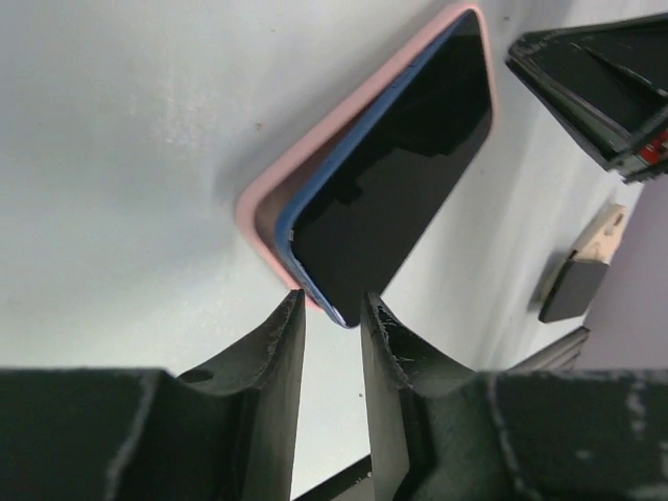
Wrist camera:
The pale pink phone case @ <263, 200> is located 0.047 meters from the end effector's fingertips.
